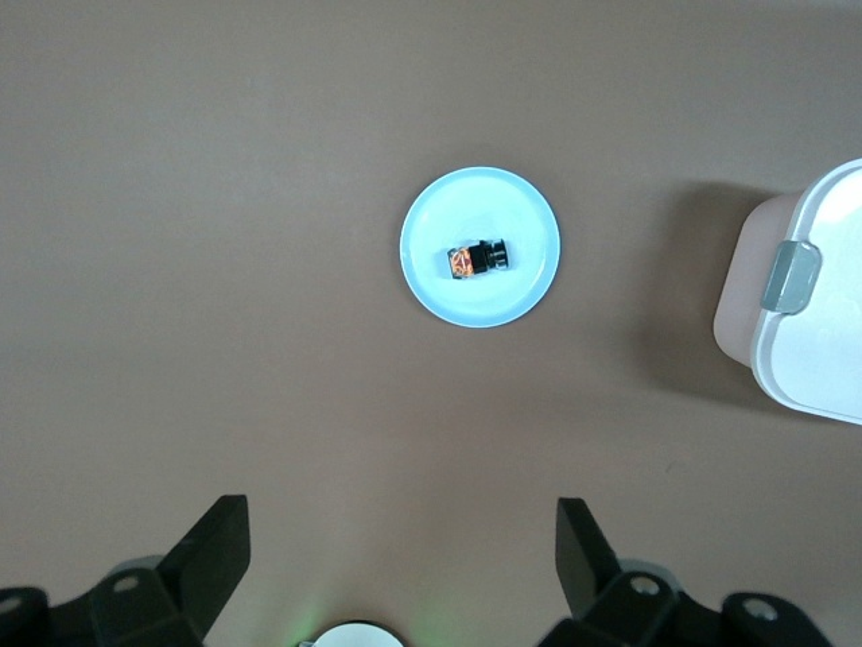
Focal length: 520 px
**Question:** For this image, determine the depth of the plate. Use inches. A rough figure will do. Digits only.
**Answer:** 25

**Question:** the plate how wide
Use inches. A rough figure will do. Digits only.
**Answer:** 7

